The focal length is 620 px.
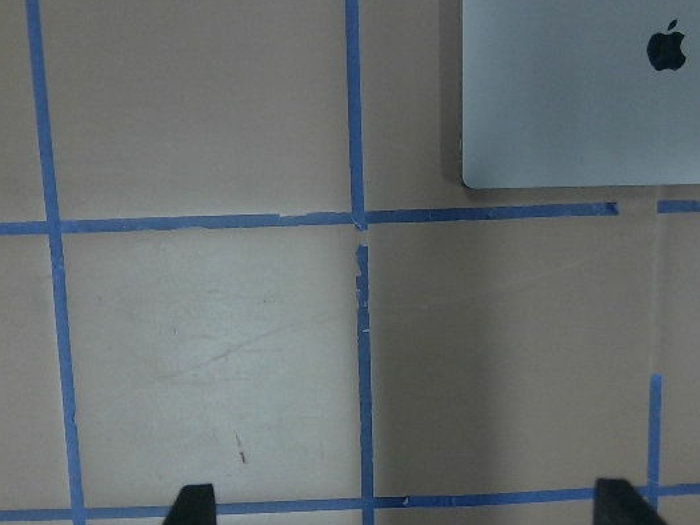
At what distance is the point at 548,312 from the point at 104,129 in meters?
0.379

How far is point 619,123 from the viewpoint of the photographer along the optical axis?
1.560 feet

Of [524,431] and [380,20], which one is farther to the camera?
[524,431]

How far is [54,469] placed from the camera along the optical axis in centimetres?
51.1

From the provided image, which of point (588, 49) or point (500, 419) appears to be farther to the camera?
point (500, 419)

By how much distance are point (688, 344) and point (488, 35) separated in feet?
0.979

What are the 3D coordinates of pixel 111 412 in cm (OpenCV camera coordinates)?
(-19.6, 12.3, 50.6)

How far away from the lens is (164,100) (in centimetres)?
47.5

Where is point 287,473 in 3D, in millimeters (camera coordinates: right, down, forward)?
(-52, 177, 513)

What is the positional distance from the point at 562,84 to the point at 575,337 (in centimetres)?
20.1

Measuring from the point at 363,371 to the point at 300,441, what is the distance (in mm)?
79

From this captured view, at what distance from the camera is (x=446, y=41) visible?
1.547 ft

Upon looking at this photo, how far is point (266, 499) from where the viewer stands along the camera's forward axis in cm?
51.6

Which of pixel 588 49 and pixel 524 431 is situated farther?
pixel 524 431

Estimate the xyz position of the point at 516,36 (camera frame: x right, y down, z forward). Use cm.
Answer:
(12.6, -17.1, 46.7)

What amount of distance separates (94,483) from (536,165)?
44.3 centimetres

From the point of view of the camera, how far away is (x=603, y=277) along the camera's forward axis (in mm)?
496

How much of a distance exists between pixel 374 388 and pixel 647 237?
0.825 ft

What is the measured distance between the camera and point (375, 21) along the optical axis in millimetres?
469

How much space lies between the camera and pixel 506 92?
47.2 cm

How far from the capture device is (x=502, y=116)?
0.474 metres
